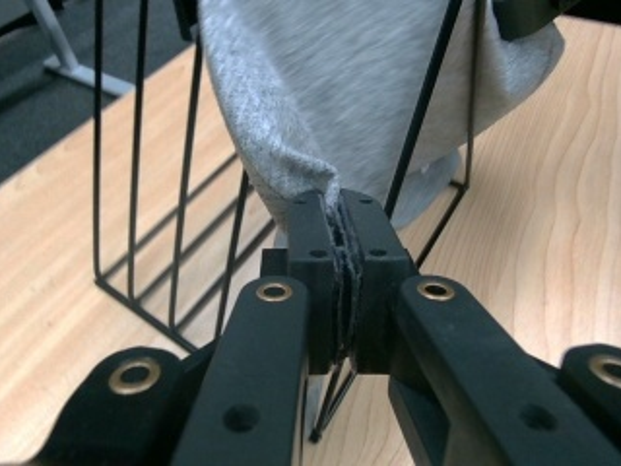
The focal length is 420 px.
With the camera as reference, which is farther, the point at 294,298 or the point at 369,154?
the point at 369,154

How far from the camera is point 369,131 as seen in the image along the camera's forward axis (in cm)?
17.1

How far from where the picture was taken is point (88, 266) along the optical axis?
0.27 metres

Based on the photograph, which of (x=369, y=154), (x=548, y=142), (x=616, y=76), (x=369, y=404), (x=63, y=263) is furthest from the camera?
(x=616, y=76)

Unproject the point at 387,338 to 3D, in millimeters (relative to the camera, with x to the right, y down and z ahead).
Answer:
(16, 22, 89)

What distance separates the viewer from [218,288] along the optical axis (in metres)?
0.25

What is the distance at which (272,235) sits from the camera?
27.6 centimetres

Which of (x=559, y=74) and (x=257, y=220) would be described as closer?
(x=257, y=220)

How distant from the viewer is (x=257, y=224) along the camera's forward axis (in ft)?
0.93

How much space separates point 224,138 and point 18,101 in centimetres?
158.2

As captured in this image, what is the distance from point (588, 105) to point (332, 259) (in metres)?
0.36

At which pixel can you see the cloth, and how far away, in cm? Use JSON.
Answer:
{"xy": [344, 96], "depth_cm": 16.6}

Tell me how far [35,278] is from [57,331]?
0.04 metres

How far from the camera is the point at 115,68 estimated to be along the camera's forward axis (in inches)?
63.84

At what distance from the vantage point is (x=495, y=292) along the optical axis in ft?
0.81

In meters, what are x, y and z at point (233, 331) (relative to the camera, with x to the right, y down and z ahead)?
(-0.012, 0.015, 0.066)

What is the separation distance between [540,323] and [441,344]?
202 millimetres

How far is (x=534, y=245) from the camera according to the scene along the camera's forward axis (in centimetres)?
26.6
